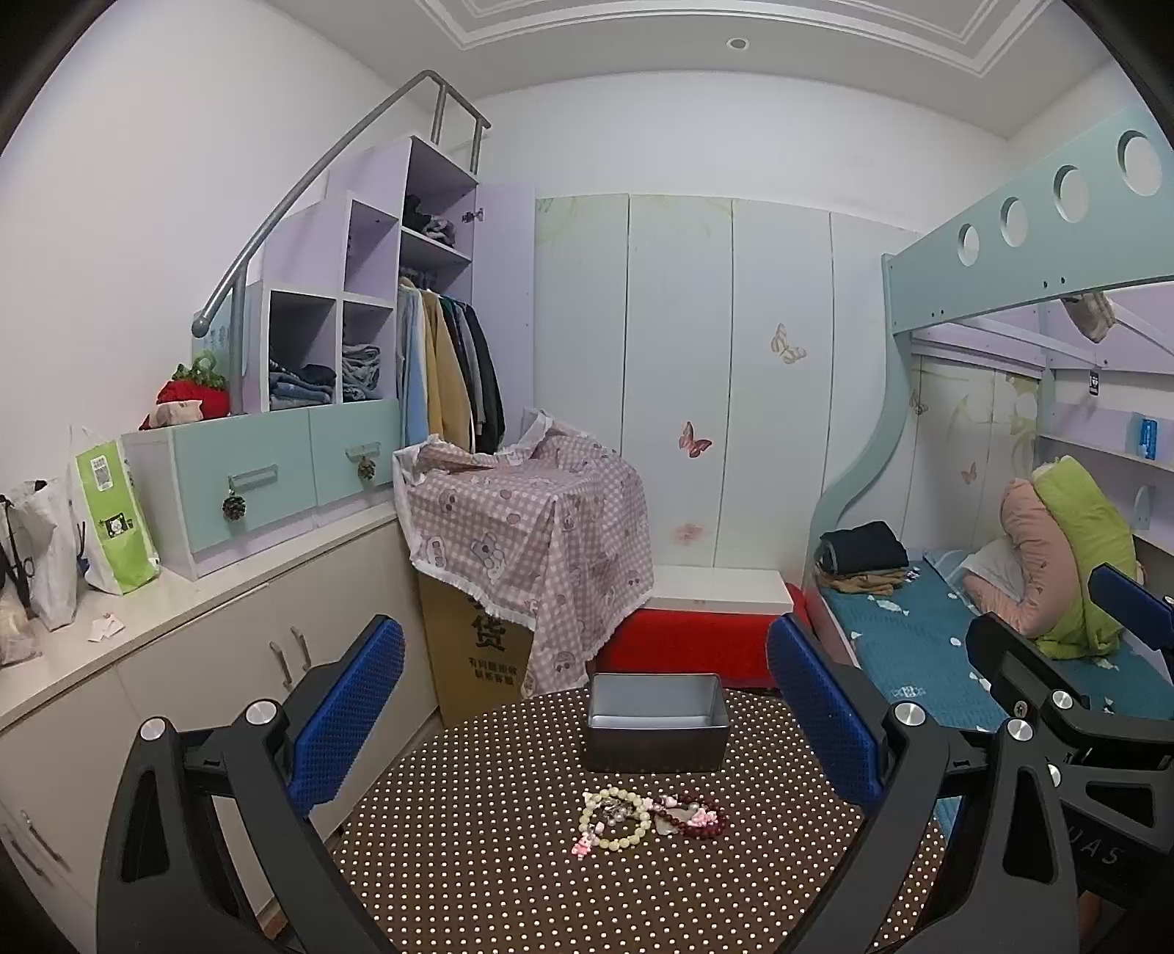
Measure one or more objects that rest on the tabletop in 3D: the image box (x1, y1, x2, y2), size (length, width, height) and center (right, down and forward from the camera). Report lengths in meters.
- gray metal box: [584, 674, 729, 773], [0.138, 0.082, 0.070], [0.072, 0.266, 0.424] m

